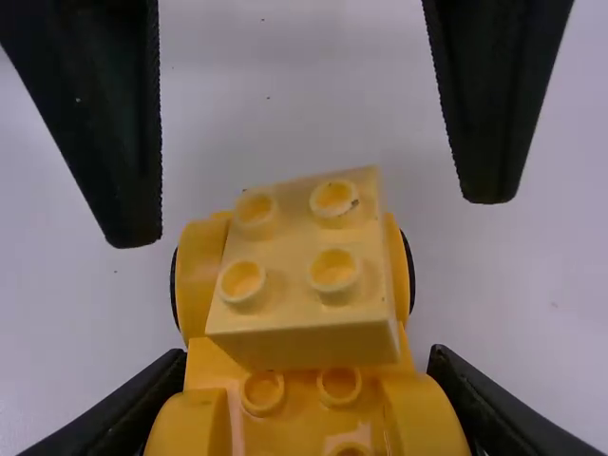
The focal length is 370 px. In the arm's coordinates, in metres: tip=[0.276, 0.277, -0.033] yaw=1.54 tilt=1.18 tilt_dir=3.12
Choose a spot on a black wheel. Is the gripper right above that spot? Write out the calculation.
Black wheel: pixel (410, 275)
Going straight down, the gripper lands at: (307, 368)
Gap right in the picture ≈ 0.027 m
Gap up in the picture ≈ 0.019 m
Picture right, in the arm's axes = (cos(yaw), sin(yaw)) = (cos(1.54), sin(1.54)) = (0.031, 1.000)
Picture up, in the arm's axes = (-sin(yaw), cos(yaw)) = (-1.000, 0.031)
Move = gap right × picture right + gap up × picture up = 0.027 × (0.031, 1.000) + 0.019 × (-1.000, 0.031) = (-0.018, 0.028) m
Target = tip + move = (0.276, 0.277) + (-0.018, 0.028) = (0.258, 0.305) m
Distance to move = √((-0.018)² + 0.028²) = 0.033 m
Lined up (within 0.02 m)? 0.033 ≥ 0.02, so no
